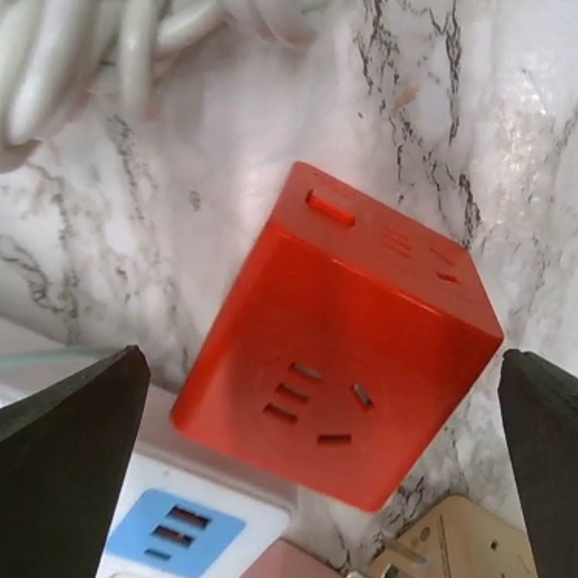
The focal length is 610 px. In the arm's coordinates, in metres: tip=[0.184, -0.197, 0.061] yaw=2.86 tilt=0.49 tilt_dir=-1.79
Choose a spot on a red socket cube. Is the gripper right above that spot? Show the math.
Red socket cube: at (356, 329)
Going straight down, the gripper lands at: (325, 366)
Gap right in the picture ≈ 0.008 m
Gap up in the picture ≈ 0.016 m
Picture right, in the arm's axes = (cos(yaw), sin(yaw)) = (cos(2.86), sin(2.86)) = (-0.961, 0.278)
Picture up, in the arm's axes = (-sin(yaw), cos(yaw)) = (-0.278, -0.961)
Move = gap right · picture right + gap up · picture up = 0.008 · (-0.961, 0.278) + 0.016 · (-0.278, -0.961) = (-0.012, -0.013) m
Goal = tip + move = (0.184, -0.197) + (-0.012, -0.013) = (0.172, -0.210) m
Distance to move = √((-0.012)² + (-0.013)²) = 0.018 m
Lined up (within 0.02 m)? 0.018 < 0.02, so yes
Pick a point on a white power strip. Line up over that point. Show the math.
White power strip: at (198, 513)
Going straight down, the gripper lands at: (325, 366)
Gap right in the picture ≈ -0.041 m
Gap up in the picture ≈ -0.060 m
Picture right, in the arm's axes = (cos(yaw), sin(yaw)) = (cos(2.86), sin(2.86)) = (-0.961, 0.278)
Picture up, in the arm's axes = (-sin(yaw), cos(yaw)) = (-0.278, -0.961)
Move = gap right · picture right + gap up · picture up = -0.041 · (-0.961, 0.278) + (-0.060) · (-0.278, -0.961) = (0.056, 0.046) m
Goal = tip + move = (0.184, -0.197) + (0.056, 0.046) = (0.240, -0.151) m
Distance to move = √(0.056² + 0.046²) = 0.072 m
Already lined up (within 0.02 m)? 0.072 ≥ 0.02, so no
